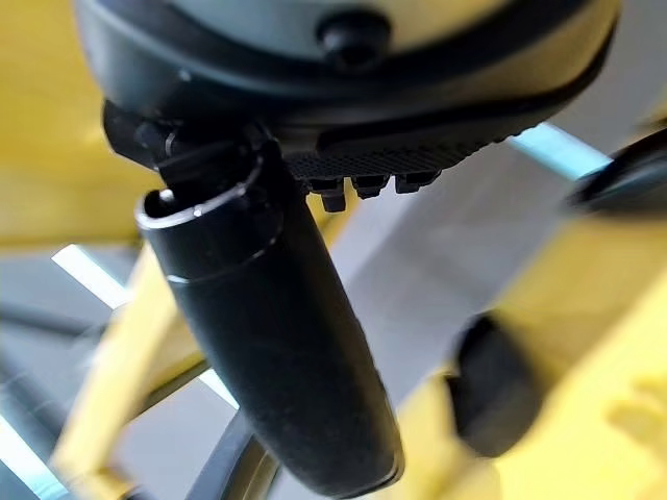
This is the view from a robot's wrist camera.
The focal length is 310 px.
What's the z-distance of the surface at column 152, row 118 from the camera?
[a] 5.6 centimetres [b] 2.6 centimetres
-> [a] 5.6 centimetres
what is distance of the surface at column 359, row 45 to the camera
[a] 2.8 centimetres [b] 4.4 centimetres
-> [b] 4.4 centimetres
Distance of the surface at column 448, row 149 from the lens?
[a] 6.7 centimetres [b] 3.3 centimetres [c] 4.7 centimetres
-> [a] 6.7 centimetres
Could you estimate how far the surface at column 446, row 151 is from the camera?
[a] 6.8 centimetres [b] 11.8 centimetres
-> [a] 6.8 centimetres
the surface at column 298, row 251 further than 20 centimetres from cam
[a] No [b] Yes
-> [a] No
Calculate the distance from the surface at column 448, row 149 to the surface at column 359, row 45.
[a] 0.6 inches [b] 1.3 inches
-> [b] 1.3 inches
